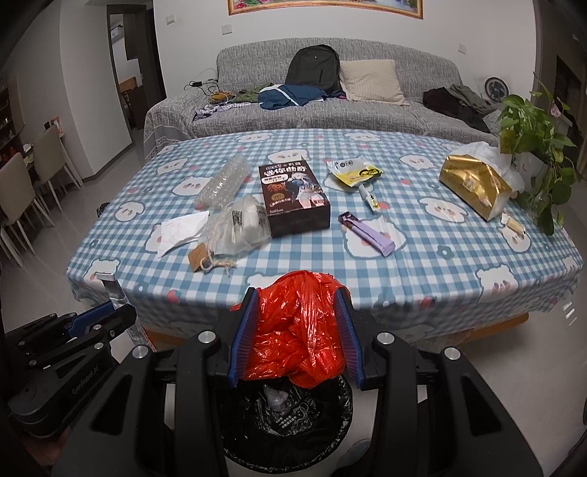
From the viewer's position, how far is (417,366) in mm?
62

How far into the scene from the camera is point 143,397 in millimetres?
44

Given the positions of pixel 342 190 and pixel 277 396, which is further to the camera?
pixel 277 396

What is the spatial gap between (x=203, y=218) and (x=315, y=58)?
1.483 metres

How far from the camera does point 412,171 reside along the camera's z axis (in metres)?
0.470

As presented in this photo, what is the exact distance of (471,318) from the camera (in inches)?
11.64

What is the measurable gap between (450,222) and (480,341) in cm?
60.8

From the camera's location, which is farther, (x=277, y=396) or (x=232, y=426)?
(x=277, y=396)

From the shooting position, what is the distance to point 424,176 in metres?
0.456

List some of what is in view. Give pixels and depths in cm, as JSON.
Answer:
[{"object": "bin", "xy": [289, 424], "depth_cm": 47.2}, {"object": "crumpled red plastic bag", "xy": [297, 330], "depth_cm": 11.0}, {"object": "plastic bottle", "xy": [226, 181], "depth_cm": 40.3}, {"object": "purple wrapper", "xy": [367, 234], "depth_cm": 32.3}, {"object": "gold pack", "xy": [475, 189], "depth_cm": 34.9}, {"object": "dark box", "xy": [294, 196], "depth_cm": 33.2}]

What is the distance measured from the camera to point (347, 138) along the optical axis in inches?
24.02

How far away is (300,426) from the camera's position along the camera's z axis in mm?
468

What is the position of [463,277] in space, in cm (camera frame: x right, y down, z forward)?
(24.7, 5.8, 26.2)

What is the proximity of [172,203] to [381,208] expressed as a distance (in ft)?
1.344

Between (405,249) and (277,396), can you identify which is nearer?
(405,249)

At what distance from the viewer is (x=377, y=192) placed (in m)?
0.410

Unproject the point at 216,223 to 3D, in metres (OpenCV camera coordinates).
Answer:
(-0.118, -0.023, 0.339)

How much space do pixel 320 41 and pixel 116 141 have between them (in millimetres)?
2584
